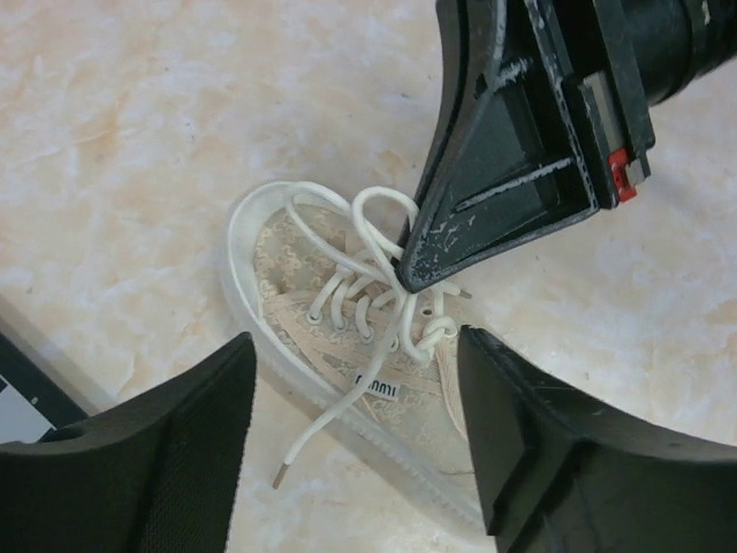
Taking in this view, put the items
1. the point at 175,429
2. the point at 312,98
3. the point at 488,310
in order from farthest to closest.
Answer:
the point at 312,98, the point at 488,310, the point at 175,429

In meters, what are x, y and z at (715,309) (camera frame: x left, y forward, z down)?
(-0.222, 0.318, 0.021)

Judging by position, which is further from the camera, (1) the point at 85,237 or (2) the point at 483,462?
(1) the point at 85,237

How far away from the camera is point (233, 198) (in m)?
0.34

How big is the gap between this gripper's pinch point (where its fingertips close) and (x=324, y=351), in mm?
107

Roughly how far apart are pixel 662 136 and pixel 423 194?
0.26 m

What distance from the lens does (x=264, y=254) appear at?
0.887 ft

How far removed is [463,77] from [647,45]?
67mm

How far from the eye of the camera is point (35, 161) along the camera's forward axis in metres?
0.34

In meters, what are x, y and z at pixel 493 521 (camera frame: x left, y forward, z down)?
(-0.028, 0.113, 0.056)

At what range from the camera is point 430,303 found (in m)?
0.23

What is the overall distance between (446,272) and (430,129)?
0.635 ft

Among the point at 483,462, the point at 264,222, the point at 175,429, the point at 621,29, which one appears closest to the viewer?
the point at 175,429

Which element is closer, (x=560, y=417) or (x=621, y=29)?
(x=560, y=417)

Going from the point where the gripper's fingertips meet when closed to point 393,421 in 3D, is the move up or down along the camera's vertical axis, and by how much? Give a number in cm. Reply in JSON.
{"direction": "down", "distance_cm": 4.9}

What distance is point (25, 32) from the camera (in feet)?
1.26

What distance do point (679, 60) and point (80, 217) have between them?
34.5 centimetres

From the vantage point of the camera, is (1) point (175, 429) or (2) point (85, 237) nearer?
(1) point (175, 429)

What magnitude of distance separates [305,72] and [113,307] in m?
0.22

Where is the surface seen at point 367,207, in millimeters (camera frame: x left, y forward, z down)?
(1, 337, -46)

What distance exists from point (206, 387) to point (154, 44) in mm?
375

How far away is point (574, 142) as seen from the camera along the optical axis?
7.21 inches

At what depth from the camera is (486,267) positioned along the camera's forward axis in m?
0.32

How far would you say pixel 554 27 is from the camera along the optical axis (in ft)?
0.56

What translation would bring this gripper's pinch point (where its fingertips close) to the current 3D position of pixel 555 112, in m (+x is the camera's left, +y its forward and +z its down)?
(-0.070, 0.031, -0.079)

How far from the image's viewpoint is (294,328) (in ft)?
0.84

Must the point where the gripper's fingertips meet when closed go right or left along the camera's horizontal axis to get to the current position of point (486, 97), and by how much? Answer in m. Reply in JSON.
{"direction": "right", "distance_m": 0.044}
